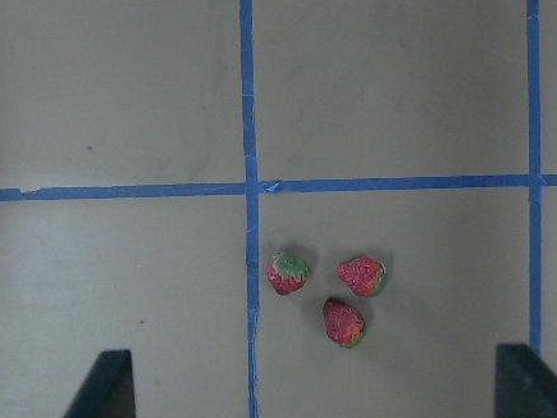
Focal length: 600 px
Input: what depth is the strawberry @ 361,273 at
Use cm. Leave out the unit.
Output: 47.0
